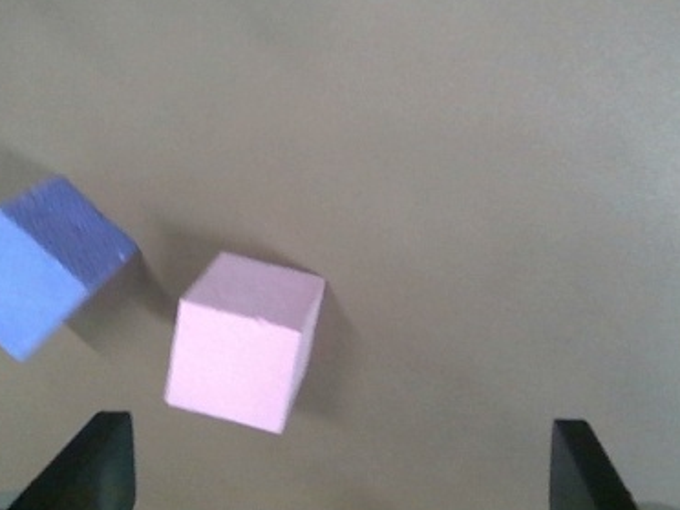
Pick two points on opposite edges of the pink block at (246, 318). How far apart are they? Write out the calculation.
Physical size ≈ 8.1 cm
Edge pixels: (222, 417), (261, 263)
Size in the image = √((261 − 222)² + (417 − 263)²) = 159 px
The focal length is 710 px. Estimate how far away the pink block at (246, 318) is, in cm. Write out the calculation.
Distance = focal length × physical size ÷ size in the image = 710 × 8.1 ÷ 159 = 36.2 cm
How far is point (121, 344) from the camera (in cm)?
41.8
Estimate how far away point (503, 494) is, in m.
0.425
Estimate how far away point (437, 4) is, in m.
0.345
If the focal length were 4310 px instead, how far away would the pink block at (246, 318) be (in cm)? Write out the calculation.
Distance = focal length × physical size ÷ size in the image = 4310 × 8.1 ÷ 159 = 219.6 cm
